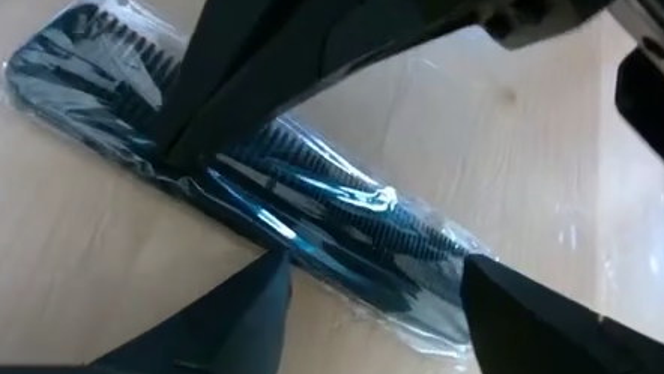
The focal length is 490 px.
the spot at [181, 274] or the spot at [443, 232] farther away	The spot at [443, 232]
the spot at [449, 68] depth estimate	16.2 centimeters
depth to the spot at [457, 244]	14.0 centimeters
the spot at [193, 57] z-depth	10.1 centimeters
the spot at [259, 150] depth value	11.9 centimeters
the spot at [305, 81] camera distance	9.7 centimeters
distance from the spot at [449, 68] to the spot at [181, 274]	11.0 centimeters
